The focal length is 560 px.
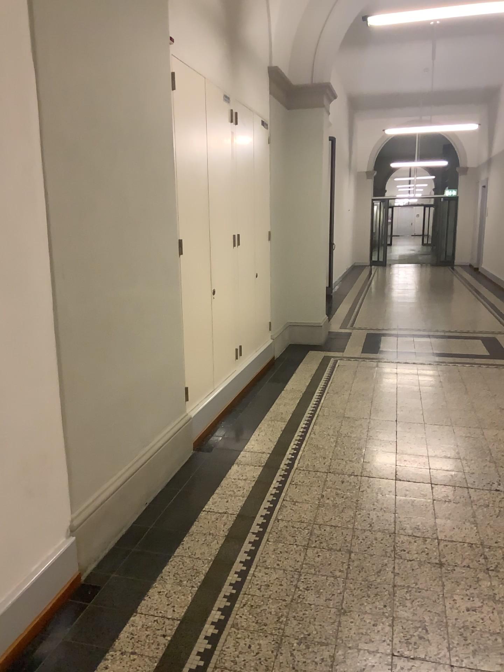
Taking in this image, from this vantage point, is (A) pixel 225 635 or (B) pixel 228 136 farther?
(B) pixel 228 136

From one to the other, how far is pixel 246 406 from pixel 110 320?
2205 millimetres

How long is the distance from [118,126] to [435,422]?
119 inches

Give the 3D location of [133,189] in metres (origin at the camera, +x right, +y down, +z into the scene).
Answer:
(-0.61, -0.72, 2.88)

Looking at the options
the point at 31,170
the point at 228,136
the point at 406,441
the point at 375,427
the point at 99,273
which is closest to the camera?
the point at 31,170

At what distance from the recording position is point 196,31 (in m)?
3.75

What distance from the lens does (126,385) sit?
2869mm

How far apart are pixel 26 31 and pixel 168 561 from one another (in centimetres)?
223

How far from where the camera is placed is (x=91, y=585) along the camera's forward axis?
7.91 feet

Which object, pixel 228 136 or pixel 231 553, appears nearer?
pixel 231 553

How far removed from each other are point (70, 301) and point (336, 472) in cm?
194

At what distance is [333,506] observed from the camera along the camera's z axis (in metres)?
3.02

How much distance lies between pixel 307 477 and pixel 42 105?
2426 millimetres

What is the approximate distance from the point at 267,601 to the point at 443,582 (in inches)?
29.8

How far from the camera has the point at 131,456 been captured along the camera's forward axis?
2977 mm

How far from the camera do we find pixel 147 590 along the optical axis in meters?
2.36

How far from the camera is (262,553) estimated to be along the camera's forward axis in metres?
2.61

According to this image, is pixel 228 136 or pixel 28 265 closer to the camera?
pixel 28 265

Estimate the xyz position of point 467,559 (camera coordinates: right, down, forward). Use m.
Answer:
(0.98, 1.04, 2.52)

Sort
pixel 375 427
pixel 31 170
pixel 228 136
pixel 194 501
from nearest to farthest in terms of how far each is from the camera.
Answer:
pixel 31 170
pixel 194 501
pixel 375 427
pixel 228 136

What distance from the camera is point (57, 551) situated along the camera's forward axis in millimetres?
2283

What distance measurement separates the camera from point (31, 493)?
7.00ft

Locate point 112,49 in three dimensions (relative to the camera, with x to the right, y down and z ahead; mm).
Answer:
(-646, -1305, 2611)
